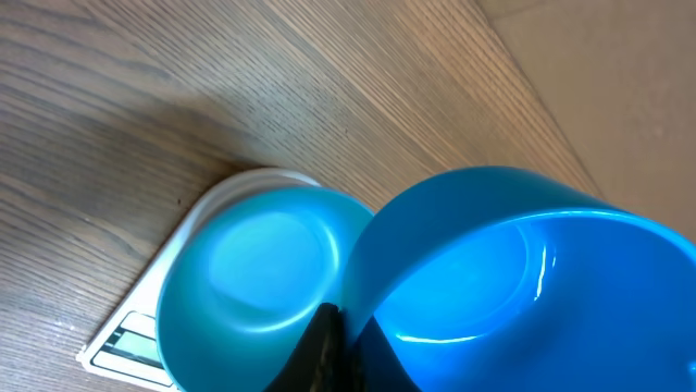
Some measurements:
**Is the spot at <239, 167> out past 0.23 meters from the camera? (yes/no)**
Yes

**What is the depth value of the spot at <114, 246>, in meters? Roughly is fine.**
Approximately 0.27 meters

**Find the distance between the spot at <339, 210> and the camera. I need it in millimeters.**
Approximately 273 millimeters

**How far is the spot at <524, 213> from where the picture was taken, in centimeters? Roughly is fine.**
Approximately 7 centimeters

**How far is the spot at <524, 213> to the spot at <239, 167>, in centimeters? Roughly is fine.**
Approximately 27 centimeters

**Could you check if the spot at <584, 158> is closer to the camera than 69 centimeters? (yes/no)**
Yes

